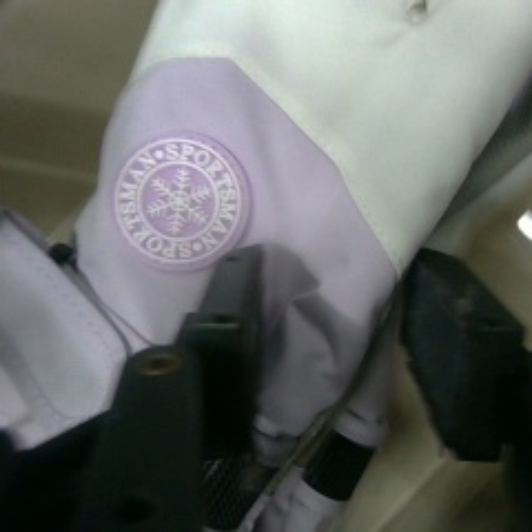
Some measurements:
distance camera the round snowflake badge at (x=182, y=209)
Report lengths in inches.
That's 4.2 in.
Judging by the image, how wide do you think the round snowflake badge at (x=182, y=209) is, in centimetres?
About 2.9 cm.
